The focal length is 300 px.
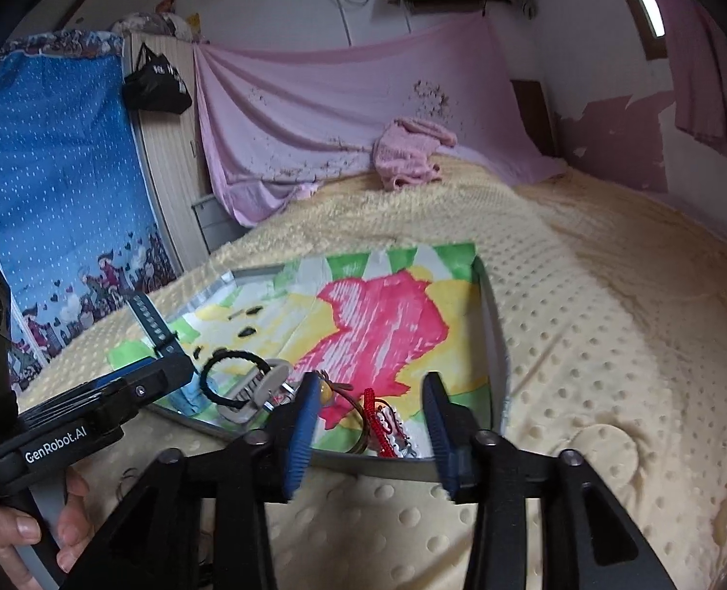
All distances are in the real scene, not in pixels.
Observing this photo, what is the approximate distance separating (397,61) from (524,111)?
0.713 m

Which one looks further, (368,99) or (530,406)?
(368,99)

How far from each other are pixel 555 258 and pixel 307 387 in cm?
37.0

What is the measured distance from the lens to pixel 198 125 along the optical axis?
125.9 centimetres

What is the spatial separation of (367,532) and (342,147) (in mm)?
1362

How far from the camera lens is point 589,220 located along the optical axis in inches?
23.00

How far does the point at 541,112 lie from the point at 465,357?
164.6 cm

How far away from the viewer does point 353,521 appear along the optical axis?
0.120 meters

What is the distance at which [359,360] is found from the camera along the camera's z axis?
0.242m

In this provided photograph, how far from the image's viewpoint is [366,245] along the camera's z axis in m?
0.502

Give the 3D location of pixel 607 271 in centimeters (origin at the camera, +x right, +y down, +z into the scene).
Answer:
(40.6, -4.3, 37.9)

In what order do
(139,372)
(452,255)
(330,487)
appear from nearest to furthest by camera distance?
1. (139,372)
2. (330,487)
3. (452,255)

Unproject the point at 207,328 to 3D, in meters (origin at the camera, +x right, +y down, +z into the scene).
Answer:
(-0.193, 0.040, 0.336)

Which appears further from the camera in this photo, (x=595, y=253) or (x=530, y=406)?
(x=595, y=253)

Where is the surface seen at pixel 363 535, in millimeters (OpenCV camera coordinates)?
(0, 117, 112)

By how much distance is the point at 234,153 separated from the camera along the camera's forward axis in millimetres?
1247

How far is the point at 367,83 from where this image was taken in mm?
1276

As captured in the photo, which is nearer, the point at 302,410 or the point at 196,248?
the point at 302,410

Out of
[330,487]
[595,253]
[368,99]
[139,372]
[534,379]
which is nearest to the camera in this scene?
[139,372]

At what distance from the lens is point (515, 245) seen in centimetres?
38.5

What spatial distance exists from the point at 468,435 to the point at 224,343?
0.287 metres

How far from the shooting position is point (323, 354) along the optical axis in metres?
0.258

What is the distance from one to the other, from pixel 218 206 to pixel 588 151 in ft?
5.812
